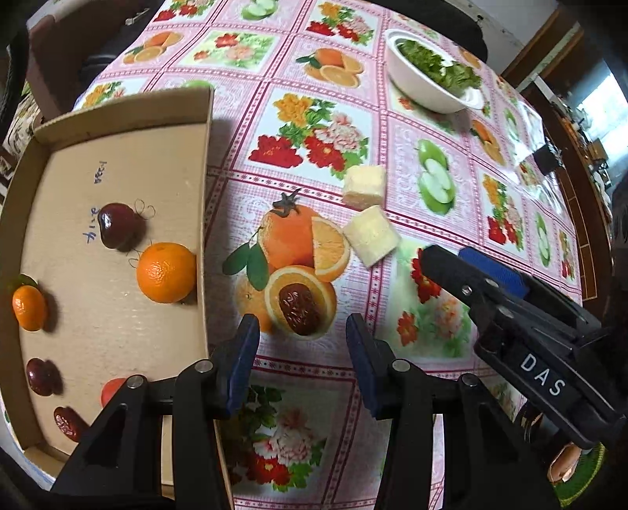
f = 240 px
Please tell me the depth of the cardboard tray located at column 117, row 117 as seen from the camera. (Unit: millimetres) I'd say 134 mm.
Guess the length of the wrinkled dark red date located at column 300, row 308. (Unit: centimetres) Best guess, 3.2 cm.
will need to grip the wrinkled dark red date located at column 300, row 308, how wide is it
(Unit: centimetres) I'd say 2.0 cm.
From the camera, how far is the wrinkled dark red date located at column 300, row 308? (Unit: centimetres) 13.4 cm.
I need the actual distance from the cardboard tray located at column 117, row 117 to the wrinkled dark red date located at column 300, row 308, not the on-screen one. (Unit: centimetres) Close to 21.4 cm.
